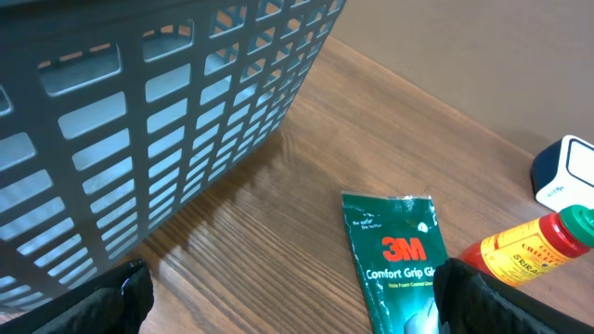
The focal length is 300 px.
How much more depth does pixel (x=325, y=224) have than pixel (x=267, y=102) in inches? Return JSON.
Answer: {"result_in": 3.3}
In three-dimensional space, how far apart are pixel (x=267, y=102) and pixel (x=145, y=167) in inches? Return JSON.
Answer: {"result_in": 5.4}
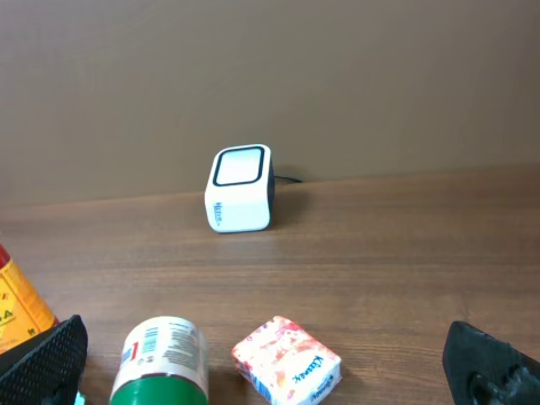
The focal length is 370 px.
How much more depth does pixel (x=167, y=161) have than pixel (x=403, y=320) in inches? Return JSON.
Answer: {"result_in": 13.4}
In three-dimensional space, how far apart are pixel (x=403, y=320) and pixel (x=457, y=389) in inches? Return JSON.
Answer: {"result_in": 10.1}
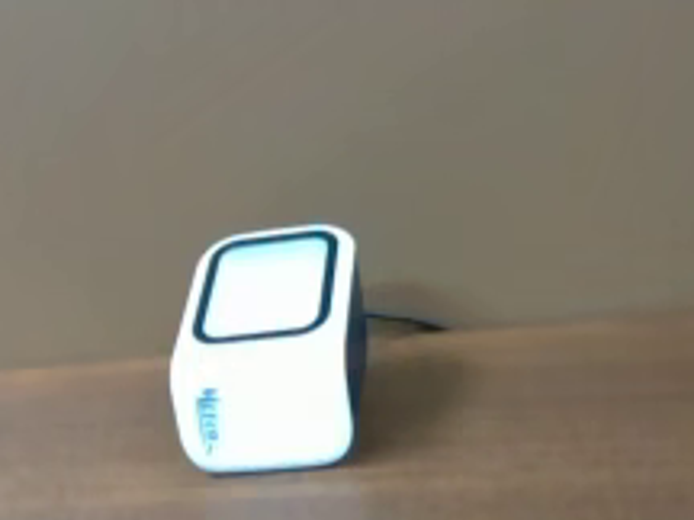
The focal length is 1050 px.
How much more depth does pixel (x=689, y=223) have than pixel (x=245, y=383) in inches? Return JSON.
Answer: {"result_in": 3.5}
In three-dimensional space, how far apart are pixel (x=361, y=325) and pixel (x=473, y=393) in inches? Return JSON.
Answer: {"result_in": 2.8}
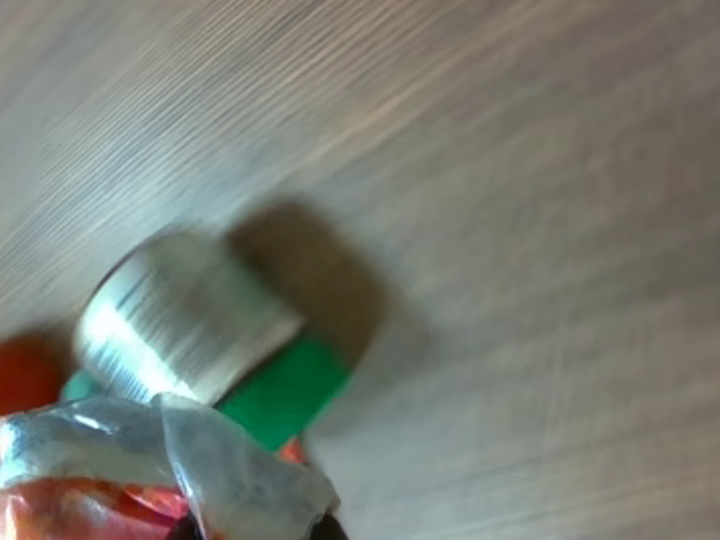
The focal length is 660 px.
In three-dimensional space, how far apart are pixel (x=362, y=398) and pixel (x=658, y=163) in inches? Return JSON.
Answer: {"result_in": 5.1}
